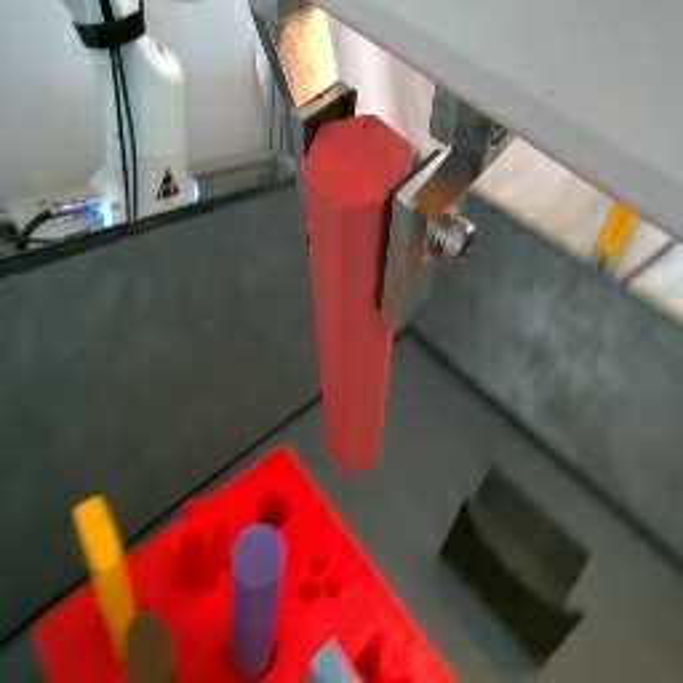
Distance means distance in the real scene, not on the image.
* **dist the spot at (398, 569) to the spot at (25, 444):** 35.8 centimetres.
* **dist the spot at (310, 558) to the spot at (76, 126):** 82.5 centimetres.
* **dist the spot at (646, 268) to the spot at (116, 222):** 79.9 centimetres.
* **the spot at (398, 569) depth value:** 43.5 centimetres.
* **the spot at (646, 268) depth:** 64.3 centimetres.
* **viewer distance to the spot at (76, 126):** 83.1 centimetres.
